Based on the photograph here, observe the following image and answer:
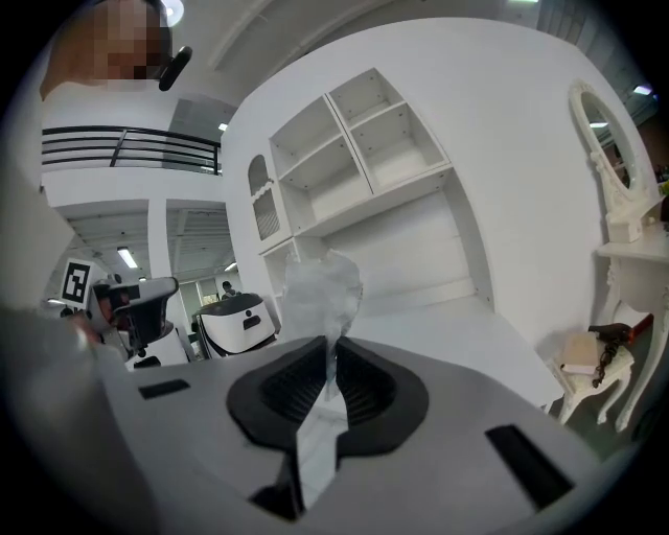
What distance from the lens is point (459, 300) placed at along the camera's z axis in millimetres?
585

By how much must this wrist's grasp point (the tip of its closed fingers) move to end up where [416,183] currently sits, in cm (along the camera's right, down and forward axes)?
(30.0, -33.5, 38.0)

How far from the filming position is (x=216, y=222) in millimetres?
2663

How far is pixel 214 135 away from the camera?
10.137 feet

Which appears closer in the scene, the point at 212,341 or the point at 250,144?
the point at 212,341

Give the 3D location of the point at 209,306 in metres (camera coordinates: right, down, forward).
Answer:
(-0.983, 0.349, 1.036)

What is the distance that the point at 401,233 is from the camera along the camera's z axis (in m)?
0.742

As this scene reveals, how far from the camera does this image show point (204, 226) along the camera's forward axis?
259.6 cm

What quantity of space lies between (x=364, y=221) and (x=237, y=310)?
1.103 meters

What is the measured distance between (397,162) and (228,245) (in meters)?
4.793

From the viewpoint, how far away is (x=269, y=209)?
2.572 ft

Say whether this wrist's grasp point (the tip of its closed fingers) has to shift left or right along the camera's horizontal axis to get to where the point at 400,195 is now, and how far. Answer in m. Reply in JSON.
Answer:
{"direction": "right", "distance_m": 0.277}

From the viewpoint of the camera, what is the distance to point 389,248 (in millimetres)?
786

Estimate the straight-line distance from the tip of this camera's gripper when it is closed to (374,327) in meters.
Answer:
0.652

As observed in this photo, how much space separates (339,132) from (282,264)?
0.892 m

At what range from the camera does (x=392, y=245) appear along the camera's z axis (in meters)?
0.774

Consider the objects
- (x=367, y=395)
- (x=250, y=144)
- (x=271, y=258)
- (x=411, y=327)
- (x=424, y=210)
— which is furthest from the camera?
(x=250, y=144)

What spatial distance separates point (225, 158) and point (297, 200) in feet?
6.739

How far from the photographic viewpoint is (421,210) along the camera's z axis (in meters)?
0.674

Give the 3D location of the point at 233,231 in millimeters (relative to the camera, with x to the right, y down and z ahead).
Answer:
(-1248, -390, 1756)

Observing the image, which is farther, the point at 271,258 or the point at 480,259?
the point at 271,258

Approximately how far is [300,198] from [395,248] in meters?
0.596

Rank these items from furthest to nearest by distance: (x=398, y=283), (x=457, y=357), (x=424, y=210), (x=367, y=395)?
(x=398, y=283) → (x=424, y=210) → (x=457, y=357) → (x=367, y=395)

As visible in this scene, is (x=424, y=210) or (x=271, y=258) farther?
(x=271, y=258)

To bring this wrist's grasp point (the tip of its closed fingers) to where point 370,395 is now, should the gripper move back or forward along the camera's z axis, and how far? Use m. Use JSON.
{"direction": "back", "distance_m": 0.038}

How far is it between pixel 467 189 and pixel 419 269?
16.61 inches

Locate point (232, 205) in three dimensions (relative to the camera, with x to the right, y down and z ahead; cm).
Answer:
(-126.2, -71.7, 170.8)
